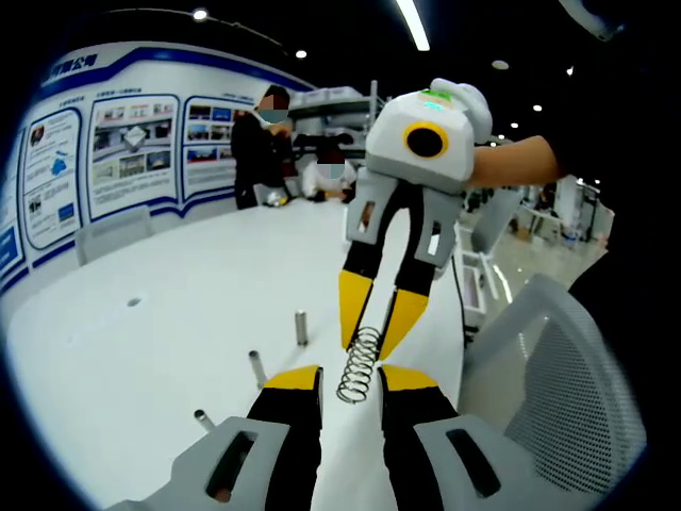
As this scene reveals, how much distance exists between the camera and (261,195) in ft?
4.525

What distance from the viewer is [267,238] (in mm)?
734

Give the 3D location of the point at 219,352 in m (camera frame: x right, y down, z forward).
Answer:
(-0.179, 0.129, 0.264)

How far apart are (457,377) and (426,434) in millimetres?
253

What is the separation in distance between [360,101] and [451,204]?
2368 mm

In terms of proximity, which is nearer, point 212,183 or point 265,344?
point 265,344

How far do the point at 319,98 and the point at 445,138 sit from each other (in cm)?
279.0

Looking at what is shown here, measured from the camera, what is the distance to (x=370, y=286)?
0.451 ft

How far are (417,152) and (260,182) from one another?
4.977ft

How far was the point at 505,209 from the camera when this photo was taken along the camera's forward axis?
2.909ft

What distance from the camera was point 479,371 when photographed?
0.248 meters

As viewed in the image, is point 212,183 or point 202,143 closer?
point 202,143

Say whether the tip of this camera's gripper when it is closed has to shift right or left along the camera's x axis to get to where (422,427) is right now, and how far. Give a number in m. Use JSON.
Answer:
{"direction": "right", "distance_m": 0.021}

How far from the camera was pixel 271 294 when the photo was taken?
0.419 meters

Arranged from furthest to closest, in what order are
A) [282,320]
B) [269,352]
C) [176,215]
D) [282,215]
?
[176,215] > [282,215] > [282,320] > [269,352]

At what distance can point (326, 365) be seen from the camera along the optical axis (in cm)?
27.0

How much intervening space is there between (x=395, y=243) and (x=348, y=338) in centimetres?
65.0

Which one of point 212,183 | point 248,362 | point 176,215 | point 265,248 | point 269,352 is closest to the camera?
point 248,362

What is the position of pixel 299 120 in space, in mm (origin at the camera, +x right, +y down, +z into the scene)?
(-682, -2054, 2801)

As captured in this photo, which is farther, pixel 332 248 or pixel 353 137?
pixel 353 137

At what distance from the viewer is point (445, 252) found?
0.142 m

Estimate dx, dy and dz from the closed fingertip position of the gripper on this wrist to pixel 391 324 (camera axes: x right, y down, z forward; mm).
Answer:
(24, -20, 16)

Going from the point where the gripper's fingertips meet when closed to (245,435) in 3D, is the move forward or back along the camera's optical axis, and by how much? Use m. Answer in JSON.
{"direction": "back", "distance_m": 0.067}

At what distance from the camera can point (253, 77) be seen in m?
1.889

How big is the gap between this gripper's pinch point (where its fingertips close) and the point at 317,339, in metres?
0.214

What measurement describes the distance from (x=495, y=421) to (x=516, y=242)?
15.773 ft

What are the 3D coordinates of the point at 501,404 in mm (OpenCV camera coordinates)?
(180, 165, 175)
